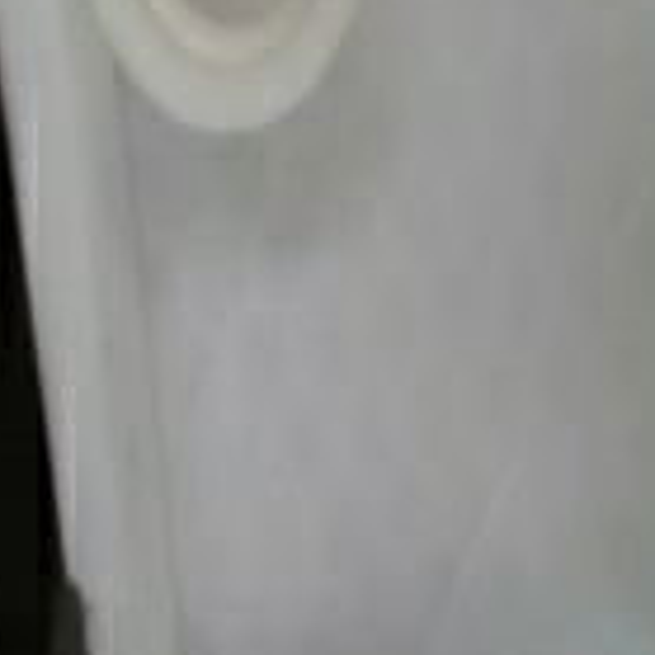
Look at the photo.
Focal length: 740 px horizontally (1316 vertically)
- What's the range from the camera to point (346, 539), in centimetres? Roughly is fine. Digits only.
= 12
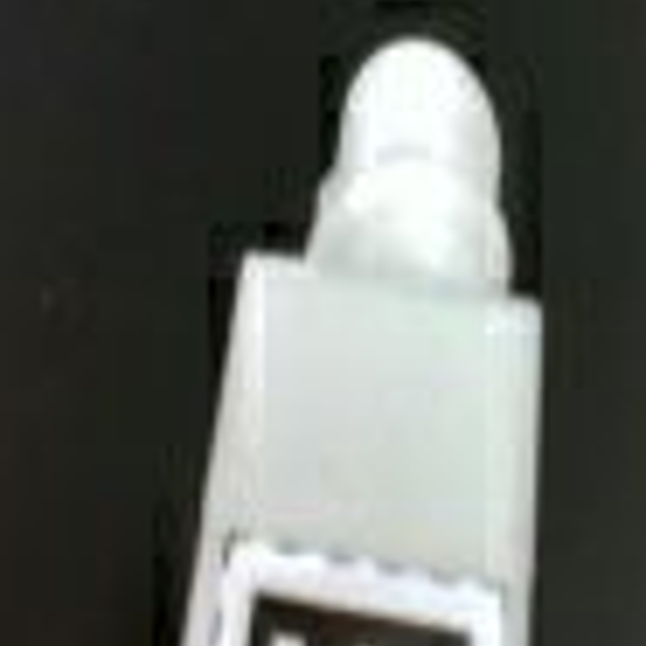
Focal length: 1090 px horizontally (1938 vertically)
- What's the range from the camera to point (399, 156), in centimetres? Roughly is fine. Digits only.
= 13
